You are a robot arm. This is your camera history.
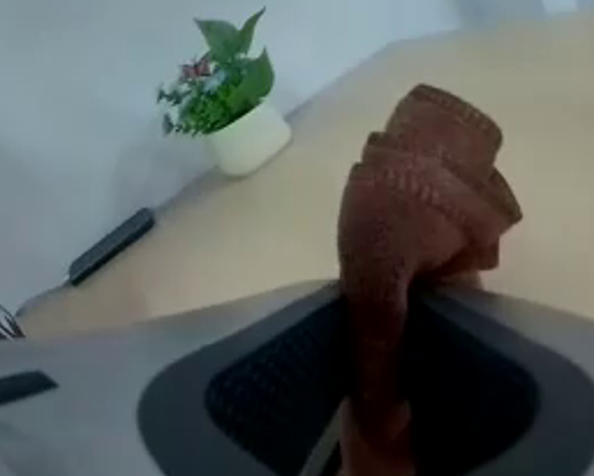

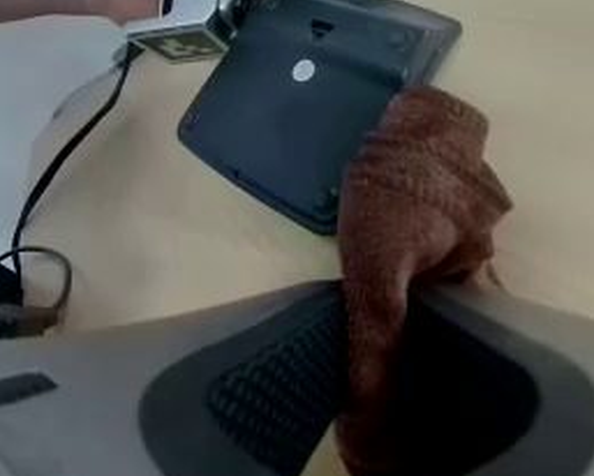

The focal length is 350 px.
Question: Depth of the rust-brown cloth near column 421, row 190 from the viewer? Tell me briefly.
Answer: Roughly 97 mm from the viewpoint.

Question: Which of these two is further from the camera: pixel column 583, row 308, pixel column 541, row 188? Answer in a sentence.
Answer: That would be pixel column 541, row 188.

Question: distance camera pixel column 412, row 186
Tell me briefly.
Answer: Approximately 97 mm.

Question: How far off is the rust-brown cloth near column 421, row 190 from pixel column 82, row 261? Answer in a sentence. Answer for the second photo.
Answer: It's about 258 mm.

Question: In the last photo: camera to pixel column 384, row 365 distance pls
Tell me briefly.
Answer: Looks like 109 mm.

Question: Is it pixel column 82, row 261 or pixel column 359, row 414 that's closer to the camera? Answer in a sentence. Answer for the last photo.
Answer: Pretty sure it's pixel column 359, row 414.

